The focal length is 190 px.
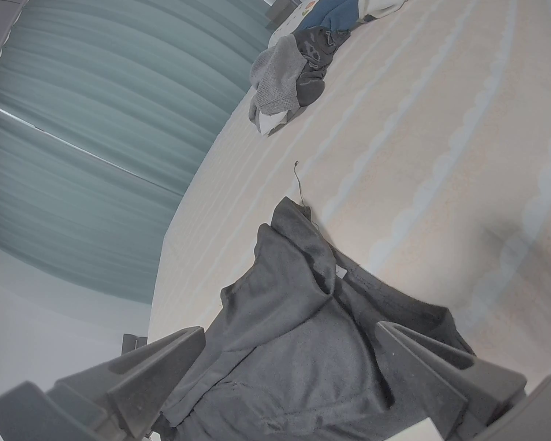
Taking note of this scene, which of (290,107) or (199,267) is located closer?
(290,107)

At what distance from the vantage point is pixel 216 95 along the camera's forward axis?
1264mm

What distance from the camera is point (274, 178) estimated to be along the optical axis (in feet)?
1.026

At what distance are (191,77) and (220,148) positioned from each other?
0.818 meters

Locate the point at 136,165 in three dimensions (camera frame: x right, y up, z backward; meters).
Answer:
(-1.118, 0.457, -1.307)

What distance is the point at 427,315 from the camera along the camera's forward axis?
0.280ft

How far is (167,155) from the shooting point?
1369 millimetres

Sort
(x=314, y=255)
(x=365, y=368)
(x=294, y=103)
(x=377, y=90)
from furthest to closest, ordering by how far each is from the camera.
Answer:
(x=294, y=103) > (x=377, y=90) > (x=314, y=255) > (x=365, y=368)

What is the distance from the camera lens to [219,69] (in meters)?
1.166

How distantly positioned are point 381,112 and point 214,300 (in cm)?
37.8

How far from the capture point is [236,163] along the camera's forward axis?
0.519 metres

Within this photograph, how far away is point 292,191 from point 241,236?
0.126m

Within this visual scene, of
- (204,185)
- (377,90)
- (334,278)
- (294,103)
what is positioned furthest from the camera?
(204,185)

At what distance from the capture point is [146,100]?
1104mm

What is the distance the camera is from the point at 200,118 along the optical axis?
1318mm

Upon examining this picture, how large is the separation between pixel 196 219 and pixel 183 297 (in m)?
0.282

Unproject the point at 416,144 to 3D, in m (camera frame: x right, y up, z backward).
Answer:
(0.126, 0.071, -0.139)

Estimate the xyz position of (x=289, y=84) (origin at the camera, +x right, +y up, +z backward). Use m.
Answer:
(0.022, 0.245, -0.300)

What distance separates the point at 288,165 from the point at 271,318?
22.2 centimetres

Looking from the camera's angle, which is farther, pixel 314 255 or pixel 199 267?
pixel 199 267

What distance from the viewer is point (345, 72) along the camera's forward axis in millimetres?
278

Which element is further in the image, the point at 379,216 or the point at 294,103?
the point at 294,103

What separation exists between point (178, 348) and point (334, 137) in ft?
0.861
